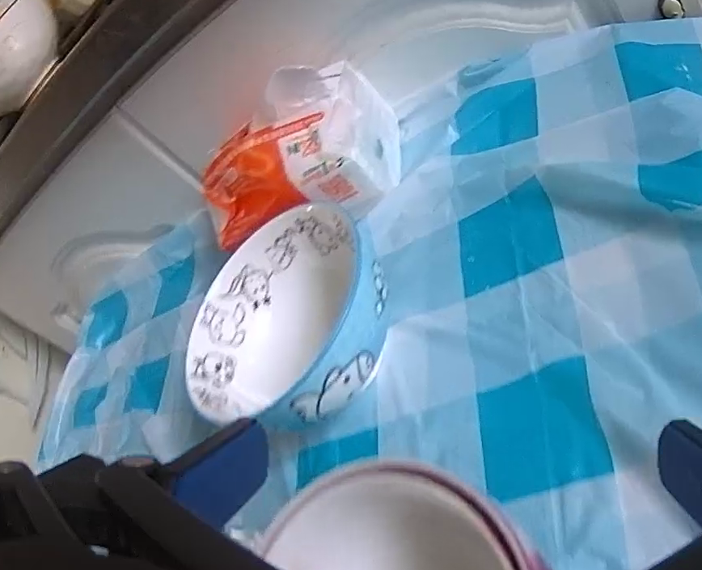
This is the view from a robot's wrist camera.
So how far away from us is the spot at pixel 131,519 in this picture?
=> 7.6cm
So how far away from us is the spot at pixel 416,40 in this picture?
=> 35.4cm
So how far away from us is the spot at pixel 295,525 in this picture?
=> 19.3cm
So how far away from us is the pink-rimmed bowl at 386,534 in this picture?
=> 18.2cm
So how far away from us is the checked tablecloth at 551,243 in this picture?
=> 26.3cm
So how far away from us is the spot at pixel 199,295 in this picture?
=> 45.8cm
